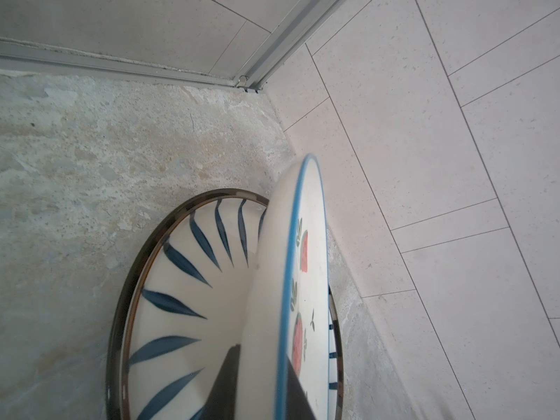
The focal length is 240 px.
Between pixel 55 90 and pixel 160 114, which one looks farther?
pixel 160 114

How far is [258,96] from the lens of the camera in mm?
348

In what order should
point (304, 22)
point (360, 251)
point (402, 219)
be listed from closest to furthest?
point (304, 22), point (402, 219), point (360, 251)

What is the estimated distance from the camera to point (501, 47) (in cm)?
28.7

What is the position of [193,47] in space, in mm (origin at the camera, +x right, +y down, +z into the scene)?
(-108, -187, 289)

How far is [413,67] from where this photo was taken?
0.321 meters

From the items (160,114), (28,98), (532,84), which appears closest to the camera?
(28,98)

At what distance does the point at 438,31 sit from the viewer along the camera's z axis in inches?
11.96

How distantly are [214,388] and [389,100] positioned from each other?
36.9 centimetres

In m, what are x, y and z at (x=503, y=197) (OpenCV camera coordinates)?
(0.266, -0.013, 0.319)

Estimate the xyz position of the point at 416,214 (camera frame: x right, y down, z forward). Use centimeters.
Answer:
(19.3, 0.8, 36.5)

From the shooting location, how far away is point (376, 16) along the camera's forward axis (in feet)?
1.059

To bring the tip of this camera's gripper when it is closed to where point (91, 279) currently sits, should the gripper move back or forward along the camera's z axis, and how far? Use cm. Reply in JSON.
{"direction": "forward", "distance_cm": 3.0}

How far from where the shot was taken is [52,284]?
10.6 cm

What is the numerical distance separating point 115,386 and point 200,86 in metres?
0.255

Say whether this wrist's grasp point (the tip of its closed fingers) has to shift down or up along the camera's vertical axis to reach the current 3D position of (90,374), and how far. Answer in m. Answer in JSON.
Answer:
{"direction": "down", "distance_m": 0.023}

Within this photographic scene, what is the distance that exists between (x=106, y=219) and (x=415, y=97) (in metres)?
0.365

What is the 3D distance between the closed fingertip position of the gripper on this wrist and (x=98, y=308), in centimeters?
9.5

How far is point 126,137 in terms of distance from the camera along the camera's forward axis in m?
0.166

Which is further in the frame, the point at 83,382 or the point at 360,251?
the point at 360,251

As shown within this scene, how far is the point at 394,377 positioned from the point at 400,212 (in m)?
0.250

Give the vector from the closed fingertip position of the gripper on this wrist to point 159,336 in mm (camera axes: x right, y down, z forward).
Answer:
(-50, 5, 21)

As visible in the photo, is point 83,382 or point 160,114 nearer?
point 83,382

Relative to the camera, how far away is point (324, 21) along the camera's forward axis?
34.5 centimetres

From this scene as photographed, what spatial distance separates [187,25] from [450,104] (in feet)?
1.045

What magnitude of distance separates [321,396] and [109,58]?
0.360 metres

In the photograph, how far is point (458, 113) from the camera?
0.315 metres
